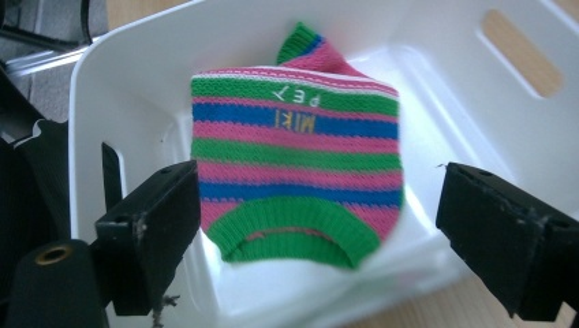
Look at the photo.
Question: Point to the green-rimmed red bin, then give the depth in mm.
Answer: Not found.

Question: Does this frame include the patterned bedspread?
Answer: No.

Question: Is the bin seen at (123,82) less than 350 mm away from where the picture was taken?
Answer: Yes.

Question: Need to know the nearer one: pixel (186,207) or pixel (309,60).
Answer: Pixel (186,207).

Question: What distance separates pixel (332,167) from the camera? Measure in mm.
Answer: 230 mm.

